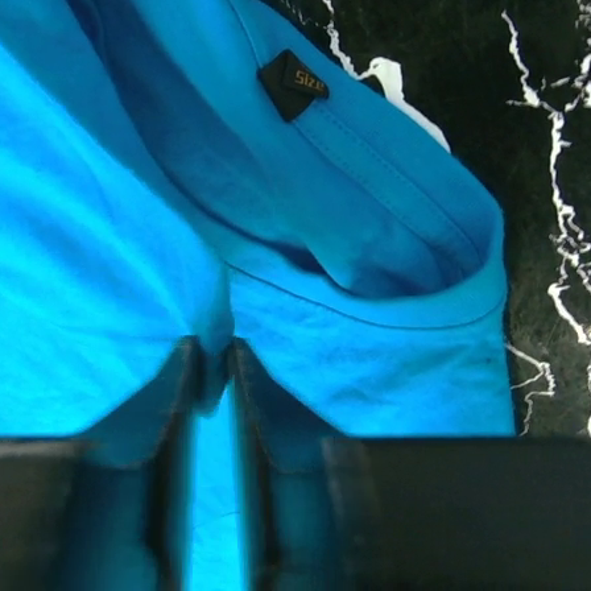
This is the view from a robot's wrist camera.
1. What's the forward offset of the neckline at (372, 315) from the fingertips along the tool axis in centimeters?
2.2
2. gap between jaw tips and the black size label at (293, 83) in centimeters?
8.0
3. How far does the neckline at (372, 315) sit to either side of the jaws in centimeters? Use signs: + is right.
5.4
